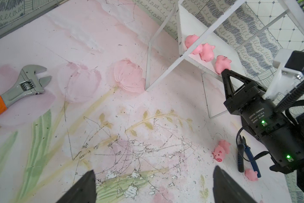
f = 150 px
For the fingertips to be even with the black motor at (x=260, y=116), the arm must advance 15.7 centimeters.
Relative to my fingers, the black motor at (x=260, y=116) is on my right.
